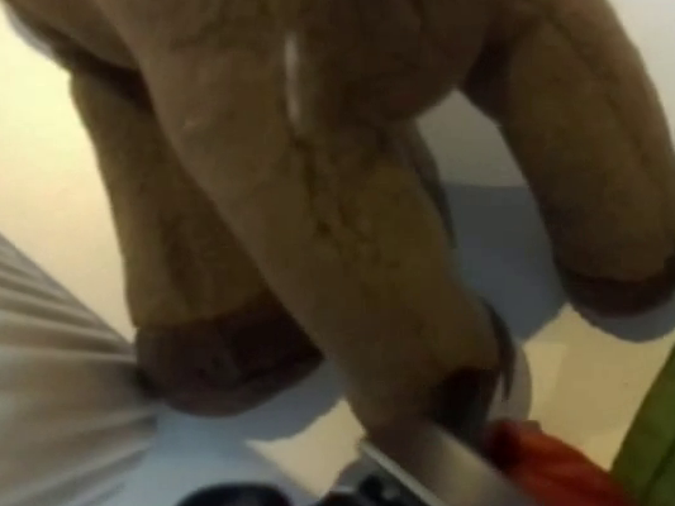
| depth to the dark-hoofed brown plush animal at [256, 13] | 11.9 centimetres |
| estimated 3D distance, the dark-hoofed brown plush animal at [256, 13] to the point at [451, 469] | 6.1 centimetres |
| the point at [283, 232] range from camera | 12.8 centimetres |
